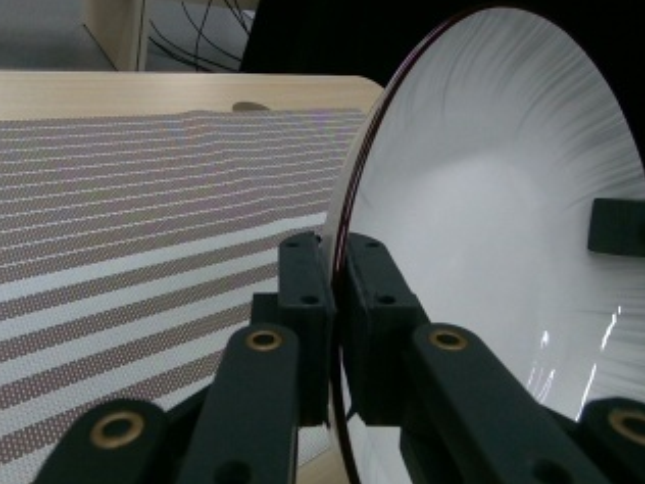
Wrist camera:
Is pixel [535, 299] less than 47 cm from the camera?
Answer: yep
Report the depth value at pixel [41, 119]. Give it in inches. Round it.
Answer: roughly 13 in
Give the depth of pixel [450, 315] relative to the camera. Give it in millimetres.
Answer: roughly 172 mm
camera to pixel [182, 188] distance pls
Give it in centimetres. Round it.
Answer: roughly 32 cm
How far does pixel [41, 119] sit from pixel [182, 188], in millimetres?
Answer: roughly 122 mm
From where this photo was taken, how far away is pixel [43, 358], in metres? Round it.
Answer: roughly 0.20 m
